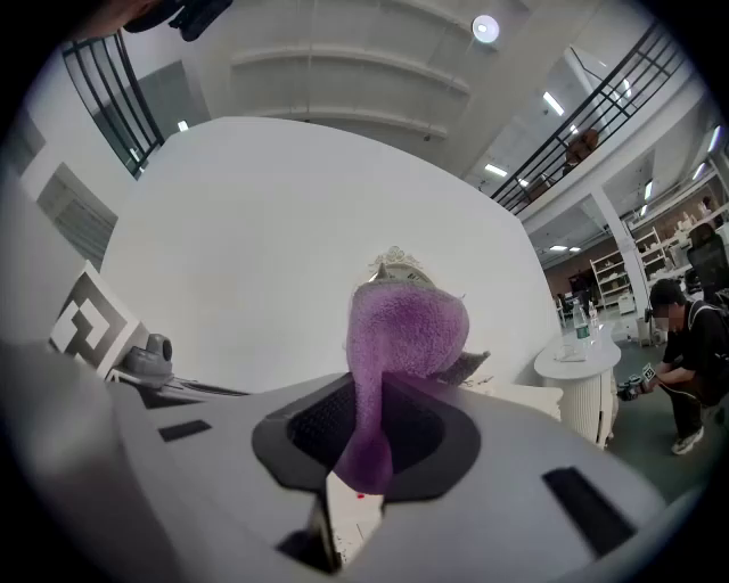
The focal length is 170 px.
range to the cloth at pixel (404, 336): 9 cm
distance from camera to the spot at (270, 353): 63 cm
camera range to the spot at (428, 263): 93 cm
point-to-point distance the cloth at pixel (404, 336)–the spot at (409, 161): 165 cm
